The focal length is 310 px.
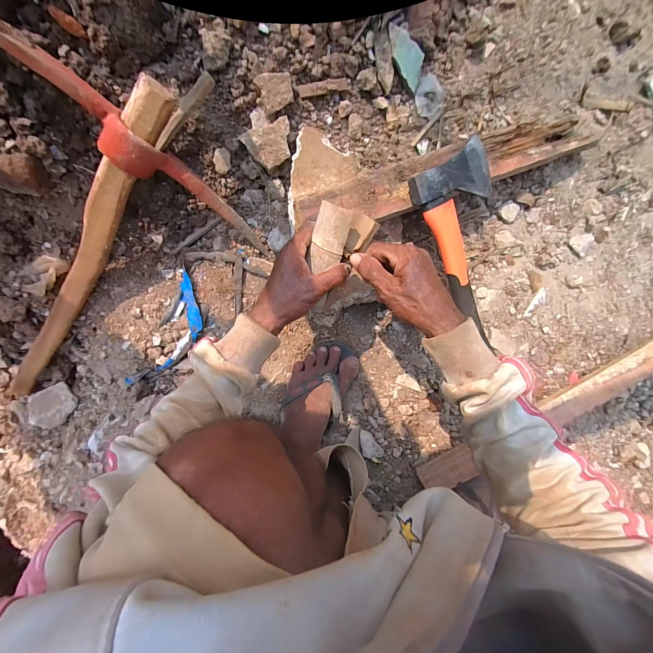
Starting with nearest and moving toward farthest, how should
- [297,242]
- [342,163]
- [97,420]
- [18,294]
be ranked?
1. [297,242]
2. [342,163]
3. [18,294]
4. [97,420]

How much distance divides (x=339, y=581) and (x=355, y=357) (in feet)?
1.486

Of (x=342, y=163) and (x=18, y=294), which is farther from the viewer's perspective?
(x=18, y=294)

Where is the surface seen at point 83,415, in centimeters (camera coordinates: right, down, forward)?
(-48.1, 17.6, 60.4)

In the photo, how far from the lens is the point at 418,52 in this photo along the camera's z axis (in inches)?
18.90

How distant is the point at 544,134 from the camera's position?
49.3 centimetres

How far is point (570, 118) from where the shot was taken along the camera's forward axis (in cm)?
51.1

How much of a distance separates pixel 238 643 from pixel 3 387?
2.771 ft

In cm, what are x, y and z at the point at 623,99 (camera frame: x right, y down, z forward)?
(49.8, -38.2, 51.3)

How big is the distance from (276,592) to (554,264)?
640 millimetres

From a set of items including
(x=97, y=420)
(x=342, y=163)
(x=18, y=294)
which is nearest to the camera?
(x=342, y=163)

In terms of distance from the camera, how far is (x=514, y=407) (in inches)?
12.00

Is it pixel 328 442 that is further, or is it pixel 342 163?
pixel 328 442

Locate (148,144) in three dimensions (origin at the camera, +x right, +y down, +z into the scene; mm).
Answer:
(-228, -233, 391)

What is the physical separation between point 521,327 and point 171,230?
0.642 m

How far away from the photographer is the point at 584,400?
495mm

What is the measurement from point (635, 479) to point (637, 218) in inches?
18.92

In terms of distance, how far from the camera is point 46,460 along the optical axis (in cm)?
62.0

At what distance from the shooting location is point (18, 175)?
0.395 meters

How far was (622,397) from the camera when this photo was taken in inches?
21.65

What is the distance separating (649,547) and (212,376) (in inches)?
16.06

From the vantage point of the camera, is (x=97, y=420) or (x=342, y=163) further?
(x=97, y=420)

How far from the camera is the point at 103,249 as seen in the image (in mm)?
471
